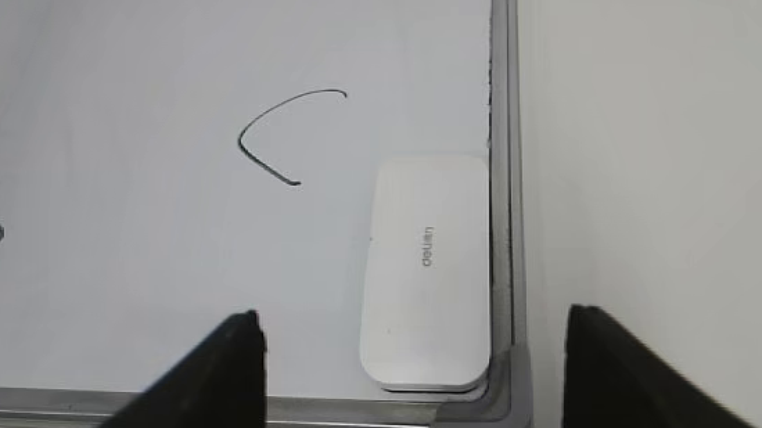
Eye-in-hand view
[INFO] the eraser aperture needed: 2.6 inches
